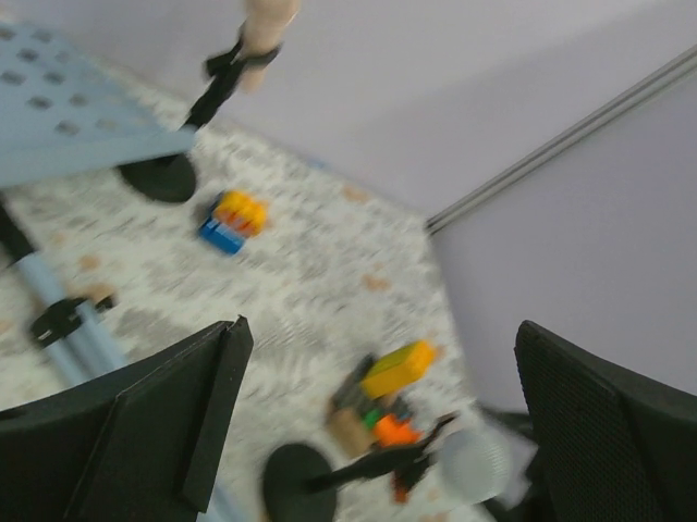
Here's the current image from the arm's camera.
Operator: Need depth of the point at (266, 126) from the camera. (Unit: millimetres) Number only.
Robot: 817
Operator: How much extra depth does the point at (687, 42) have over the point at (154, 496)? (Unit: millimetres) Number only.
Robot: 689
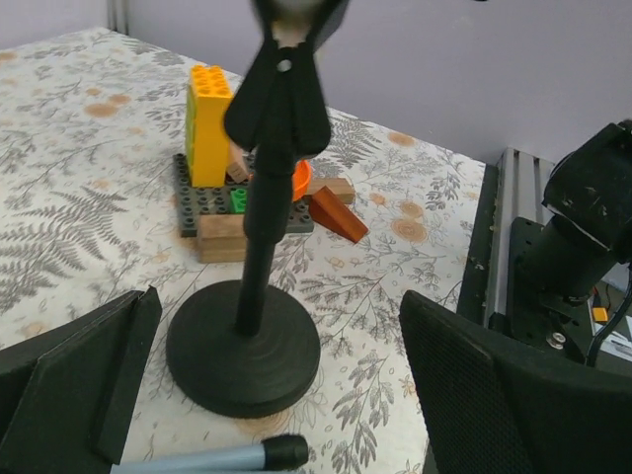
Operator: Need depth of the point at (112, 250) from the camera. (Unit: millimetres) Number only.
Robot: 345
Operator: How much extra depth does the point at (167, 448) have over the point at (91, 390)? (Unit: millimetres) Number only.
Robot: 143
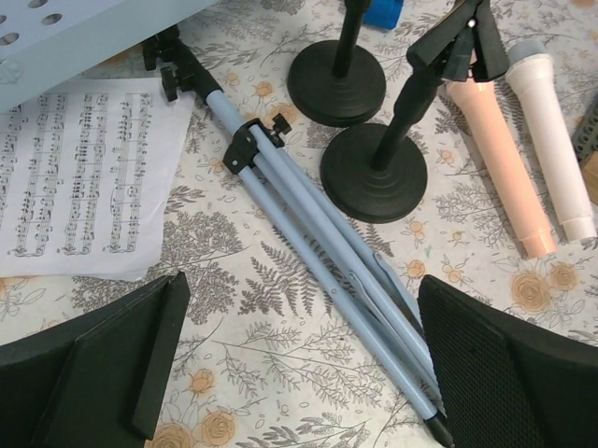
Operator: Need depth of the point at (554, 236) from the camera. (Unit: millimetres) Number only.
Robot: 411
